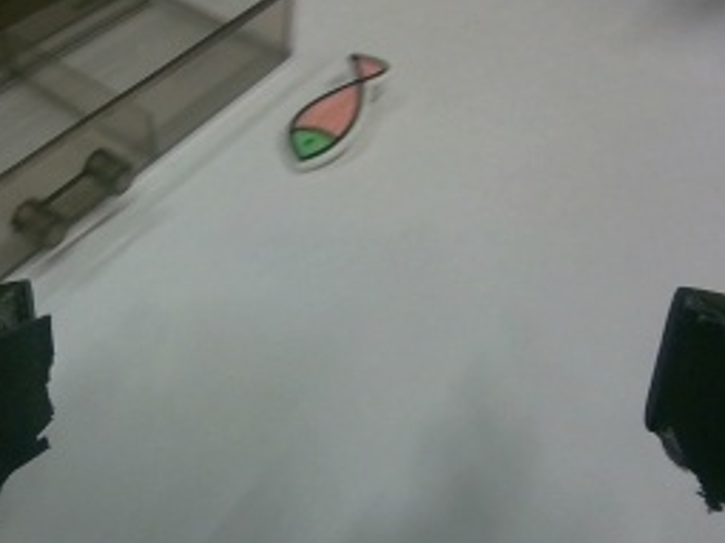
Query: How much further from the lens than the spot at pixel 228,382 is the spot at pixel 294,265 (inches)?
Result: The distance from the camera to the spot at pixel 294,265 minus the distance to the spot at pixel 228,382 comes out to 1.0 in.
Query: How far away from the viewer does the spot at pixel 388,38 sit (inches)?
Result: The spot at pixel 388,38 appears at a camera distance of 10.2 in.
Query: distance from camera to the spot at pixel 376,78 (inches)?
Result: Relative to the camera, the spot at pixel 376,78 sits at a depth of 9.2 in.
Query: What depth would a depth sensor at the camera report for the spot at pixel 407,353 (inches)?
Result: The estimated depth of the spot at pixel 407,353 from the camera is 6.5 in.
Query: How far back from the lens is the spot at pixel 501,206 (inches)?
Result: The spot at pixel 501,206 lies at roughly 8.1 in from the camera.
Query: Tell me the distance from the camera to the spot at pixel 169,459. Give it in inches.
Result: Judging by eye, the spot at pixel 169,459 is 5.4 in from the camera.
